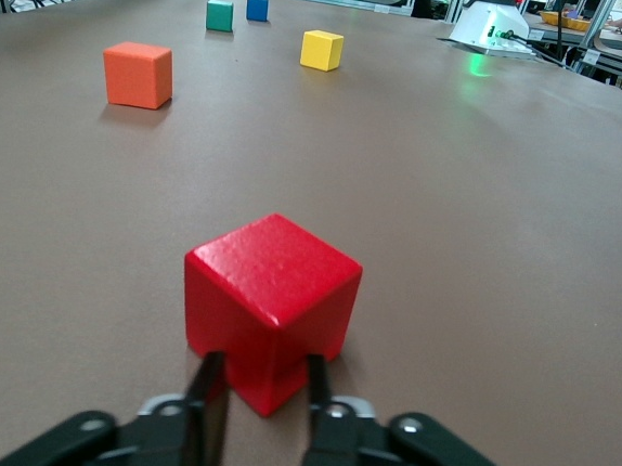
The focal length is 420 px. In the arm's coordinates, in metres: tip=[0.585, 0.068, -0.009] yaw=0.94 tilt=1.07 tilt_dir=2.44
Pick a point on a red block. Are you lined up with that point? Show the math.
Red block: at (270, 290)
Where the gripper would land if lowered straight down: (265, 377)
Error right in the image: about -0.001 m
Error up in the image: about -0.001 m
Image right, in the arm's axes = (cos(yaw), sin(yaw)) = (cos(0.94), sin(0.94)) = (0.590, 0.808)
Image up, in the arm's axes = (-sin(yaw), cos(yaw)) = (-0.808, 0.590)
Move = error right * image right + error up * image up = -0.001 * (0.590, 0.808) + (-0.001) * (-0.808, 0.590) = (0.000, -0.001) m
Target = tip + move = (0.585, 0.068) + (0.000, -0.001) = (0.585, 0.067) m
Length of the move = sqrt(0.000^2 + (-0.001)^2) = 0.001 m
Lined up (within 0.02 m)? 0.001 < 0.02, so yes
